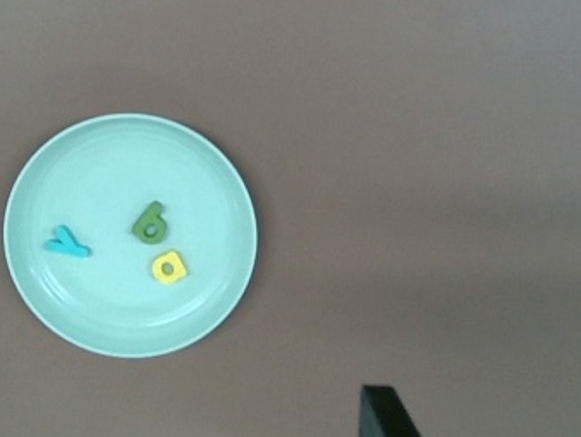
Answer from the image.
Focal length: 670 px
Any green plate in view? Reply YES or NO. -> YES.
